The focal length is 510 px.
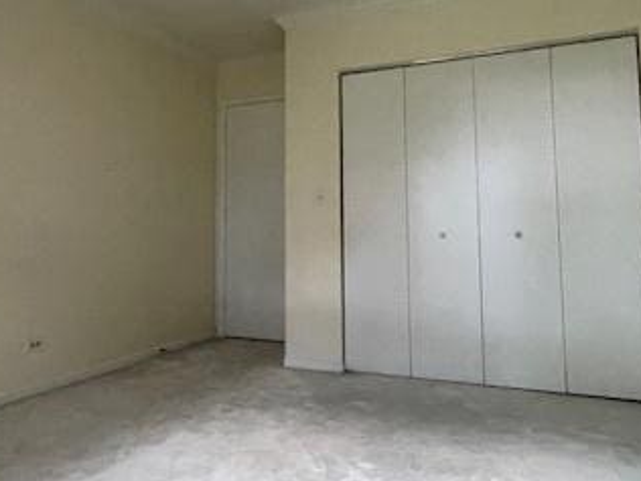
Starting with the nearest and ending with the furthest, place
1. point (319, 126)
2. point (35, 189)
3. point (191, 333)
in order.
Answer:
point (35, 189) < point (319, 126) < point (191, 333)

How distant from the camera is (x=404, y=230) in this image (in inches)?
148

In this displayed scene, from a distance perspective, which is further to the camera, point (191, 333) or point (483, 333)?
point (191, 333)

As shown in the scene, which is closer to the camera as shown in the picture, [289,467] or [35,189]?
[289,467]

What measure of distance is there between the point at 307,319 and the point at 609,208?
2.22m

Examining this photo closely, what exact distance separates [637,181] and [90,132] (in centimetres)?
372

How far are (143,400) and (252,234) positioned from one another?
2238 millimetres

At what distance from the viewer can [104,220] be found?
3.78 meters

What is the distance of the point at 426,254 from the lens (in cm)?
371

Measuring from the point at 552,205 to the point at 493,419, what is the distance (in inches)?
55.4

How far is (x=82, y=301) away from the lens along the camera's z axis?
3.60m

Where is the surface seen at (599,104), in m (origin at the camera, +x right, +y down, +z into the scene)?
(1.79, -0.90, 3.28)

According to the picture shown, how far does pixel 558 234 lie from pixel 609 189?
41 centimetres

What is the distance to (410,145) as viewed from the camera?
372 centimetres

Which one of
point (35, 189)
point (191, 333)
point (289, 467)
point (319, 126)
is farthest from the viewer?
point (191, 333)

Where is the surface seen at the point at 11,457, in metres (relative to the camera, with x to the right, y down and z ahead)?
(-1.40, 0.96, 2.31)

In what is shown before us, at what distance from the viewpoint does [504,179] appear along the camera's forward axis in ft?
11.4

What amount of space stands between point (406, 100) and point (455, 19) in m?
0.66

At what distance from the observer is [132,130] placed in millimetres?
4023

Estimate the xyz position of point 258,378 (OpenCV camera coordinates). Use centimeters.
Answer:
(-45, 95, 368)

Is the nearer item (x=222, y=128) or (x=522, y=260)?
(x=522, y=260)

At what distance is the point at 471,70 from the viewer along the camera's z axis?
3548mm

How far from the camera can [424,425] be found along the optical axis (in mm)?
2832
